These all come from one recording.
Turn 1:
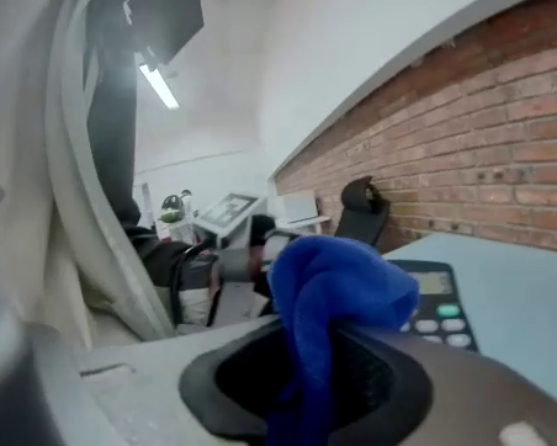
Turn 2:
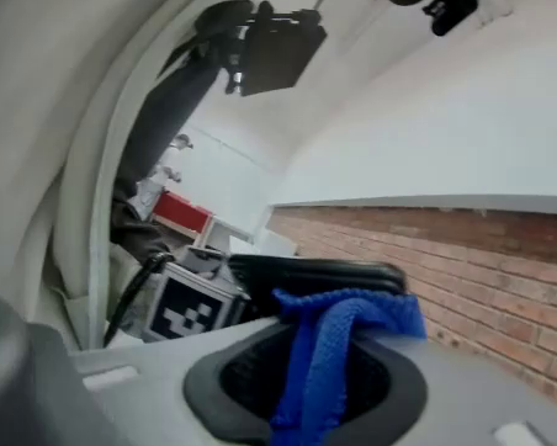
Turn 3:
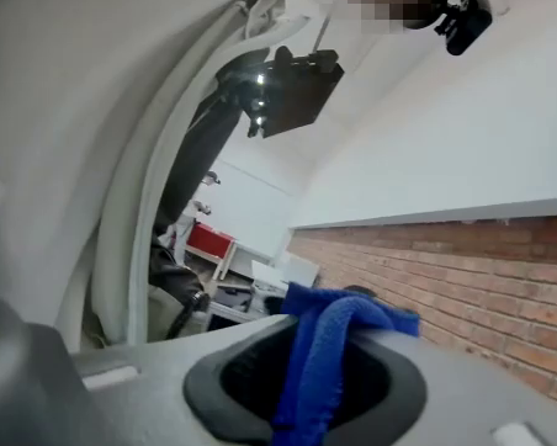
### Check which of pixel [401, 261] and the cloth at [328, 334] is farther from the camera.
Pixel [401, 261], by depth.

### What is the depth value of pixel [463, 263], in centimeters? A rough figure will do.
It's roughly 50 cm from the lens.

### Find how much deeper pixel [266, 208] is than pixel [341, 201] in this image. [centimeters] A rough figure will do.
I'd say 232 cm.

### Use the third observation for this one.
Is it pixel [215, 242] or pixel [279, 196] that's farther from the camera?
I'd go with pixel [279, 196].

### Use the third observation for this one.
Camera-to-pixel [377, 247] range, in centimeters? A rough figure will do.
Pixel [377, 247] sits about 109 cm away.

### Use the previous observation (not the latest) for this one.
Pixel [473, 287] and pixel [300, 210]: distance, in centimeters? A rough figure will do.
Looks like 203 cm.

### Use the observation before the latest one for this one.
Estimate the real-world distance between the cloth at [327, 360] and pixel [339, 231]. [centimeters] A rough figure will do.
Straight line: 132 cm.

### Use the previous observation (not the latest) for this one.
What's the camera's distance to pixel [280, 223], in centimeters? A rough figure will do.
About 292 cm from the camera.

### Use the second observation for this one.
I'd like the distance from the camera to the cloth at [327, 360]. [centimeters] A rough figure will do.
Looks like 7 cm.

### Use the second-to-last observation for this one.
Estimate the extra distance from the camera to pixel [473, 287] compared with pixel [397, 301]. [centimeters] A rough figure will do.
Just about 31 cm.

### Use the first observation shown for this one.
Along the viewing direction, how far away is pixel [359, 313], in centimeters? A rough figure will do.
Around 8 cm.

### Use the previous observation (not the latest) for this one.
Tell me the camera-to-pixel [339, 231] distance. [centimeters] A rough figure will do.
It's roughly 132 cm from the lens.

